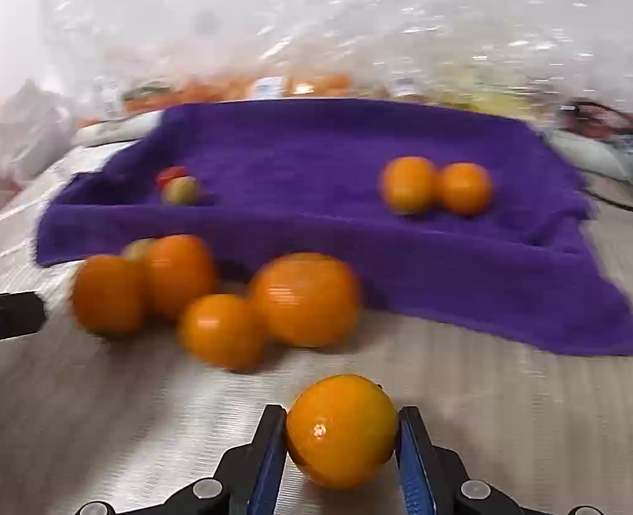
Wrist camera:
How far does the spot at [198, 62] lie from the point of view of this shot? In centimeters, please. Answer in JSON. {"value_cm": 47.0}
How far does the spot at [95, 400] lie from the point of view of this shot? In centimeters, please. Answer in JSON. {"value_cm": 14.8}
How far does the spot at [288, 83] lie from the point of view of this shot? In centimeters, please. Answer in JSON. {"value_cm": 41.7}
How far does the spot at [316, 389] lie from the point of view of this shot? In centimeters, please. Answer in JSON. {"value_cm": 10.6}
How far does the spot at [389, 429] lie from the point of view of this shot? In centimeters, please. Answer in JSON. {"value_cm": 9.9}
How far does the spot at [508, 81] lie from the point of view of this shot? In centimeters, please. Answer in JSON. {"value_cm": 31.1}
